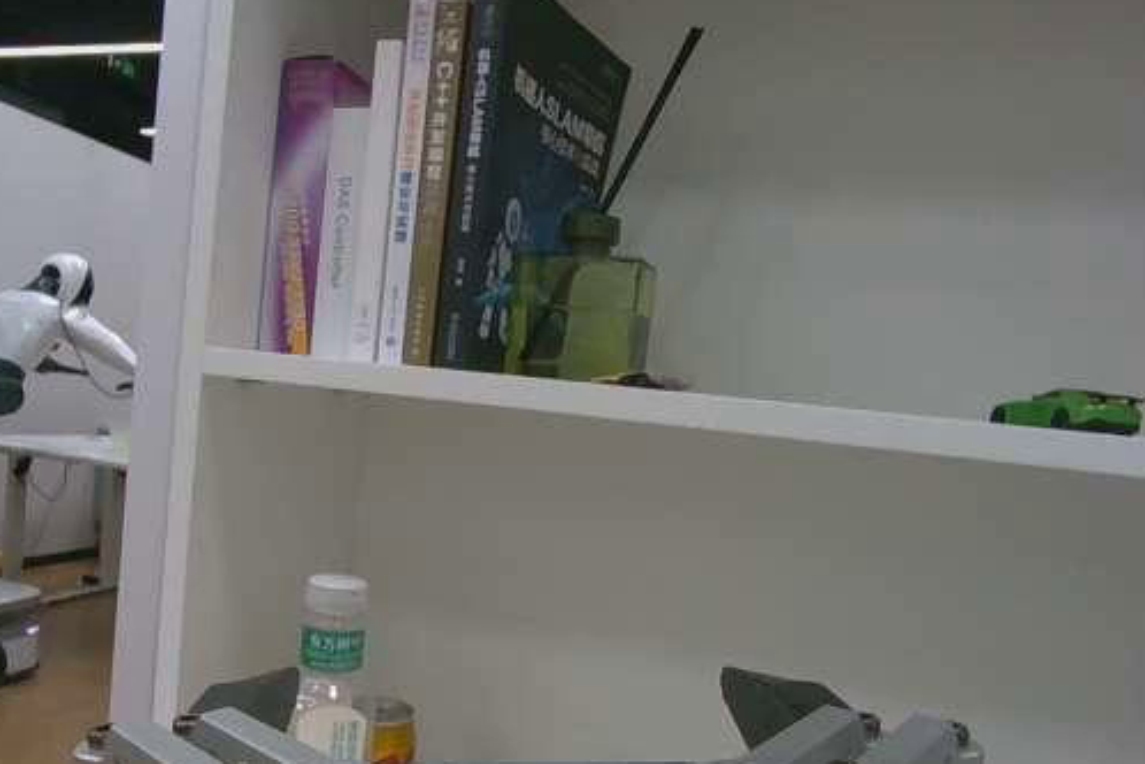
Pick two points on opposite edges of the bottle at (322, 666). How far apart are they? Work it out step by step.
True size: about 4.2 cm
Endpoints: (300, 666), (362, 666)
Apparent size = 362 - 300 = 62 px
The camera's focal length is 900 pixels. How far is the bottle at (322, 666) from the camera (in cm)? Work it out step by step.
Depth = focal length * true size / apparent size = 900 * 4.2 / 62 = 61.0 cm
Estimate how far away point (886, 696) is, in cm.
67.1
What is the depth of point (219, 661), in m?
0.64
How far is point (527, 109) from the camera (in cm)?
60.1
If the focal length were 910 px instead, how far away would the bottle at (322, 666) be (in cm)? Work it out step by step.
Depth = focal length * true size / apparent size = 910 * 4.2 / 62 = 61.6 cm
